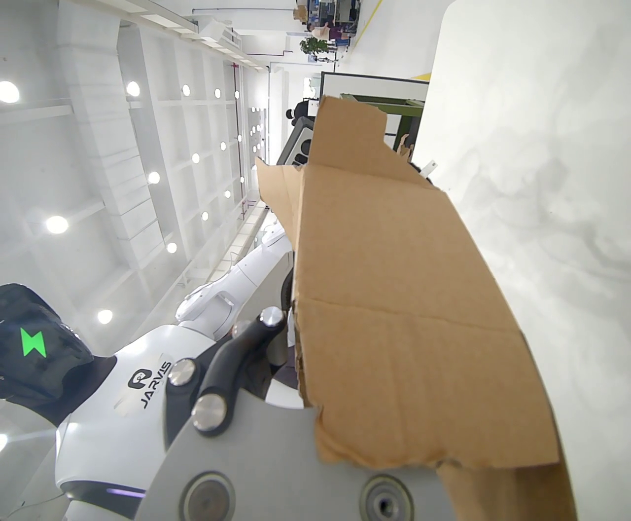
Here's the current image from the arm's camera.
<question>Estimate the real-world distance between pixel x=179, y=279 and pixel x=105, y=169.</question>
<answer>2.66 m</answer>
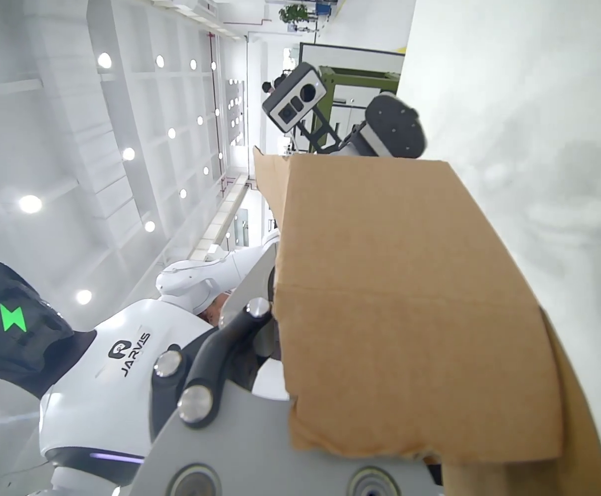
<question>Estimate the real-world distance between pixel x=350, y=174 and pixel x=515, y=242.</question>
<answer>0.27 m</answer>
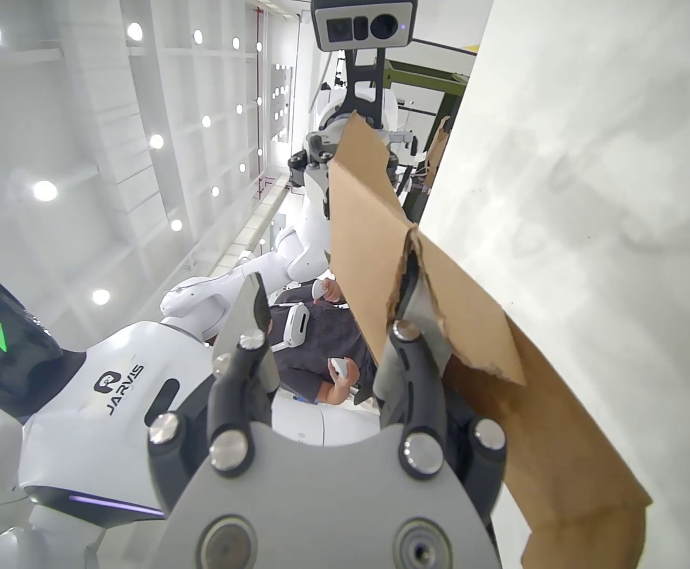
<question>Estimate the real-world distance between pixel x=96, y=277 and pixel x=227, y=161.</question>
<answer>3.74 m</answer>
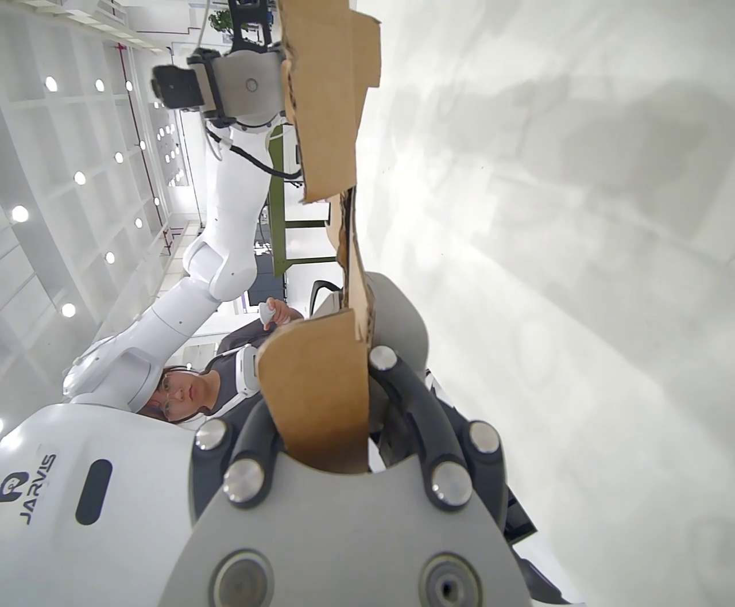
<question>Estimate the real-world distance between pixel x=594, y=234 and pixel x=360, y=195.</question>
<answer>0.48 m</answer>
